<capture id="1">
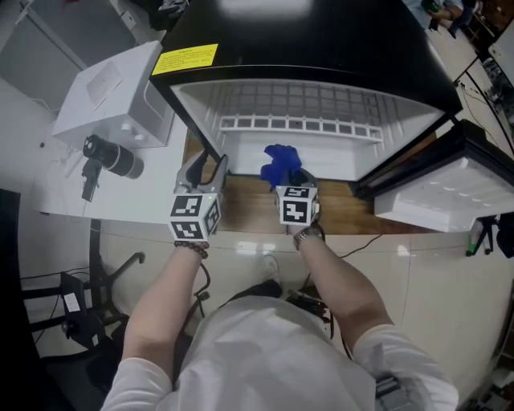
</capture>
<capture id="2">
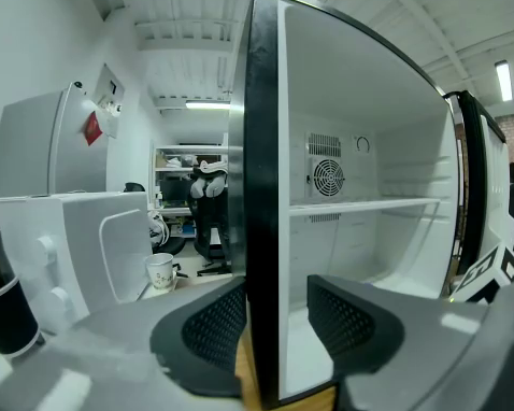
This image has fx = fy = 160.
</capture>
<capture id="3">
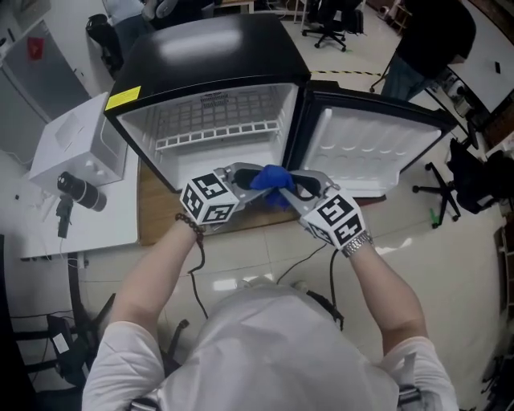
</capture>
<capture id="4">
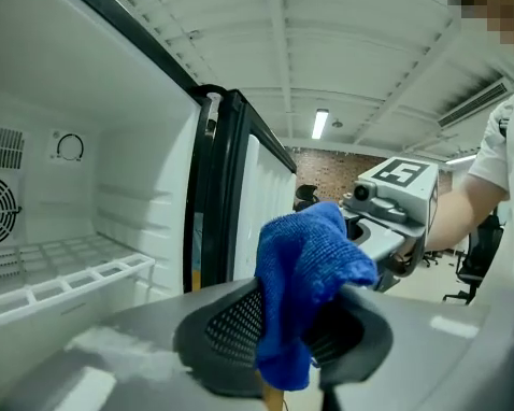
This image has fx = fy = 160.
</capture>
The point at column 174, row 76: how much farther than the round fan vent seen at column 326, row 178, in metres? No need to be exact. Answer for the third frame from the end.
Depth difference is 1.8 m.
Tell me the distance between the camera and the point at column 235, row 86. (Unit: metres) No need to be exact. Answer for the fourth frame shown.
The depth is 2.4 m.
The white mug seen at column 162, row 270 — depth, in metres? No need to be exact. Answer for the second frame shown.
The depth is 0.3 m.
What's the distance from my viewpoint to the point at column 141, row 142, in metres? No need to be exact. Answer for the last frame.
It's roughly 0.2 m from the lens.
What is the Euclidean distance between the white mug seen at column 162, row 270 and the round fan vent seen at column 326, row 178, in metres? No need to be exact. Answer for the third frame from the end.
Around 0.4 m, point to point.
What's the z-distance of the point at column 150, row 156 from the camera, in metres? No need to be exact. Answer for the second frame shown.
It's 2.7 m away.
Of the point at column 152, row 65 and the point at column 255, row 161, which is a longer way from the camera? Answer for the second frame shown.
The point at column 152, row 65, by depth.
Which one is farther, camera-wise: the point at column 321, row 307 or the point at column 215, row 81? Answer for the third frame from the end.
The point at column 215, row 81, it's more distant.
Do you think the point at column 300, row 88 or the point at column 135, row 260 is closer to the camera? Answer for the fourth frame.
The point at column 135, row 260.
